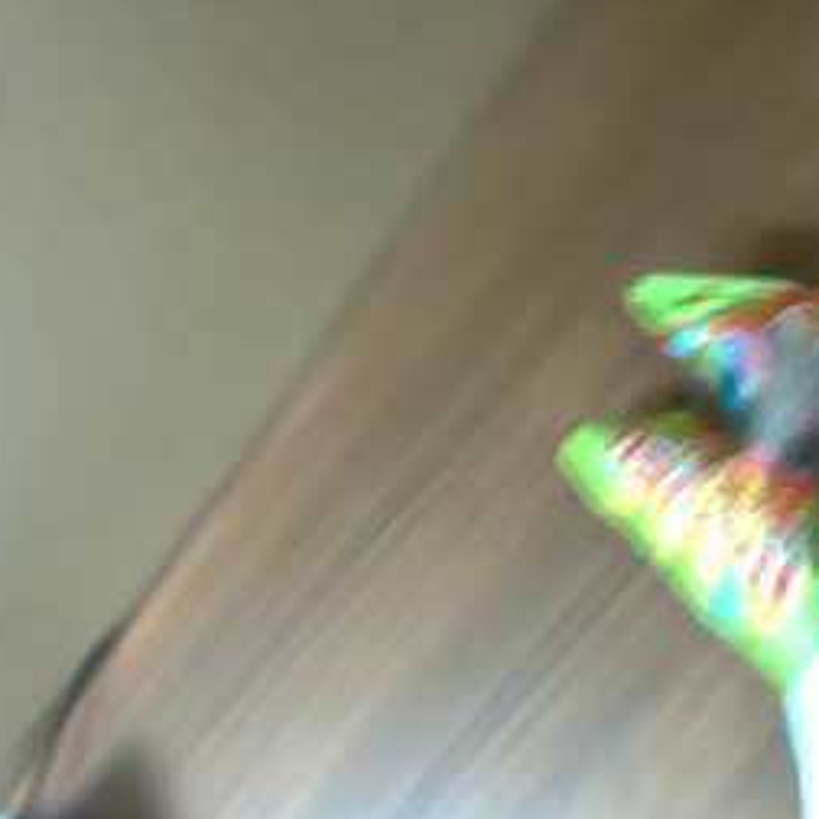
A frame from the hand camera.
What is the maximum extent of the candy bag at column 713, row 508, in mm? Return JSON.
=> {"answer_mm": 116}
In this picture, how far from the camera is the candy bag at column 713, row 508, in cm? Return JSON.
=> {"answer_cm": 45}
